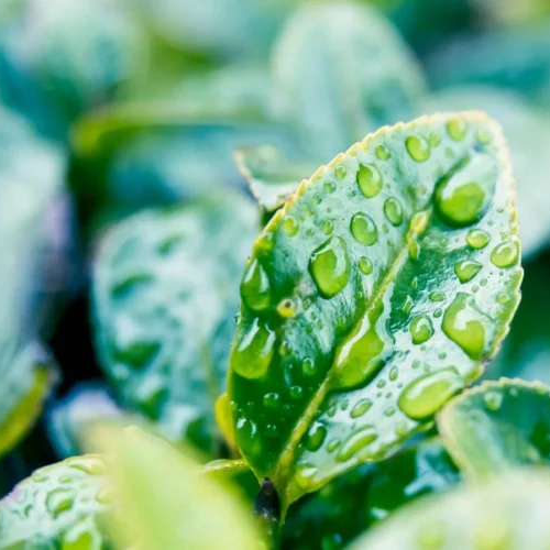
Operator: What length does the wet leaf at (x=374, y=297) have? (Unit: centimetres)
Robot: approximately 2.9 centimeters
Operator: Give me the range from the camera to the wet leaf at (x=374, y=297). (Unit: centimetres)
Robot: approximately 8.2 centimeters
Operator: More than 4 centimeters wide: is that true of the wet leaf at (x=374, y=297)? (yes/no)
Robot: no
